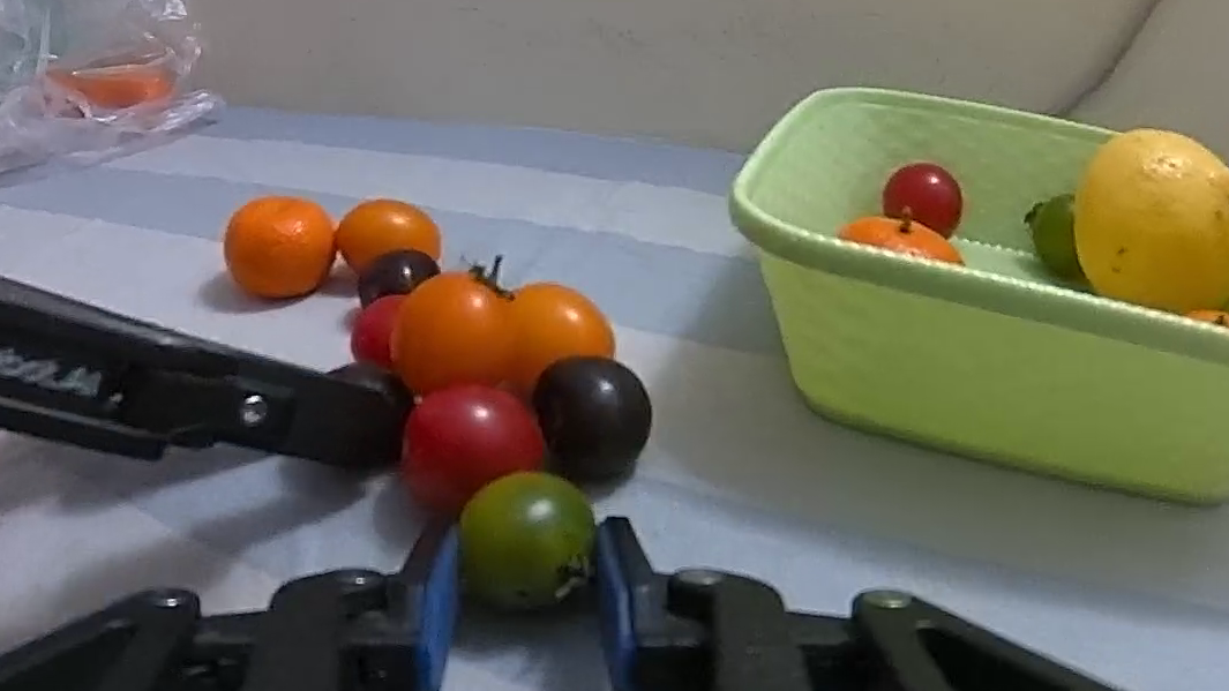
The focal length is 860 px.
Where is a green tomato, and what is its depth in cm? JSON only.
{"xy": [529, 557], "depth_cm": 13.9}
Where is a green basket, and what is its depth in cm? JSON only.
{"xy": [1064, 392], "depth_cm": 16.3}
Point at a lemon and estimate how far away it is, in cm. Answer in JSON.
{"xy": [1163, 222], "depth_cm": 19.9}
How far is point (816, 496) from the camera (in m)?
0.188
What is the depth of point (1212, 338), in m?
0.133
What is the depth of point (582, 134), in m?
0.433
